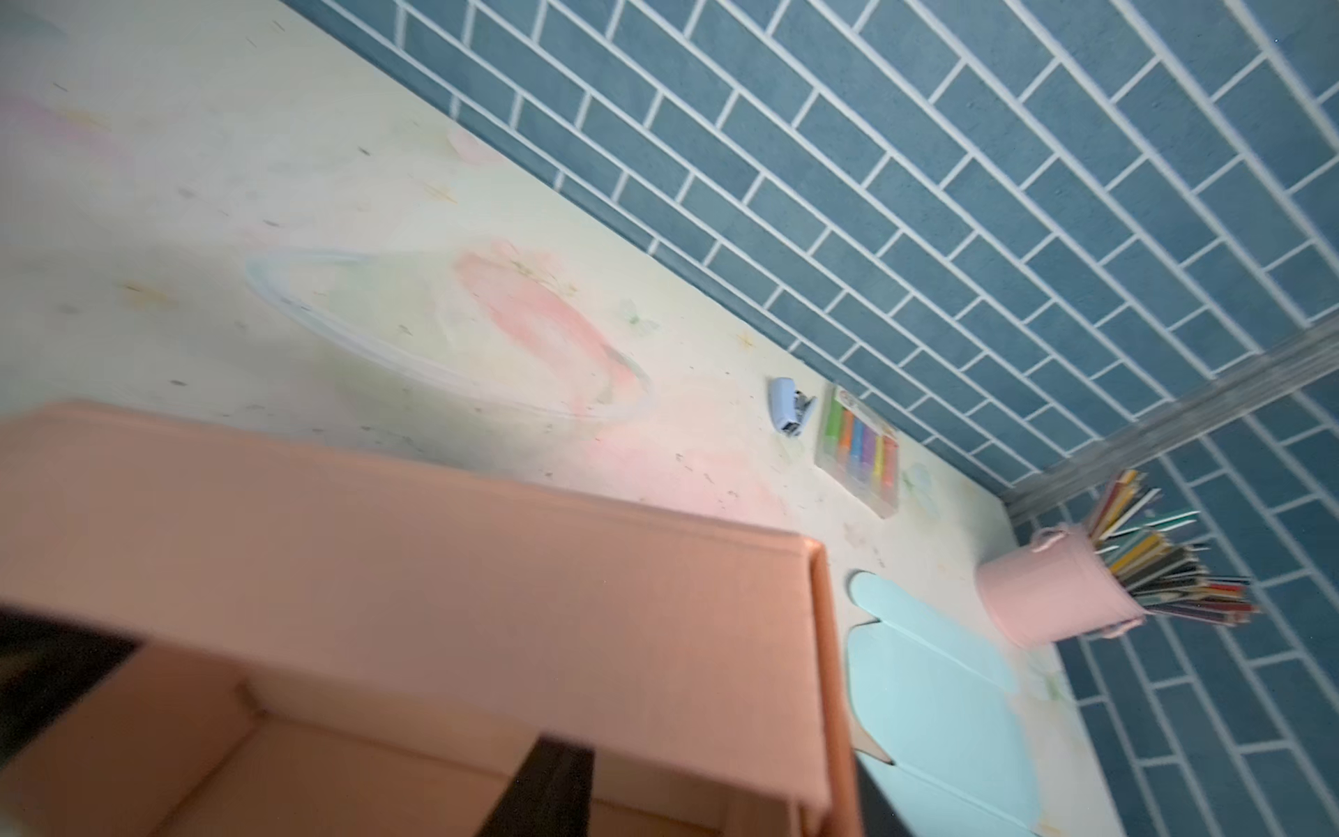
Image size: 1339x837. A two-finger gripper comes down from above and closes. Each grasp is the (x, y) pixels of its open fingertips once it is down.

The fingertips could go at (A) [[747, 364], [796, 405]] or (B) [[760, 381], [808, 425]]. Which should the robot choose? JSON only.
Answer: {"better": "B", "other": "finger_hits_object"}

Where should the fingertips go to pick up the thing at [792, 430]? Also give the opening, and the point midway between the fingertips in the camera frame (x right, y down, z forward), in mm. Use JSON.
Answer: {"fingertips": [[761, 403], [813, 429]], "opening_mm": 71, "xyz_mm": [114, -21, 503]}

